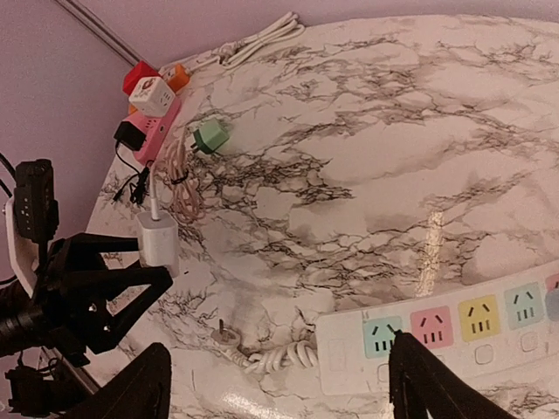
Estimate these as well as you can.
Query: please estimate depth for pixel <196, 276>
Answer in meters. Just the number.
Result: 0.382
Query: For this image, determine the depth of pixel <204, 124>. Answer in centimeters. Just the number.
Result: 44.7
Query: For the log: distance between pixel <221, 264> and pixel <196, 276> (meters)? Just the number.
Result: 0.043
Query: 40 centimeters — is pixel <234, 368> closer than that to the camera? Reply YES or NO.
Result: YES
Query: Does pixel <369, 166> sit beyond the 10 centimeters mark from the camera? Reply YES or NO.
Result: YES
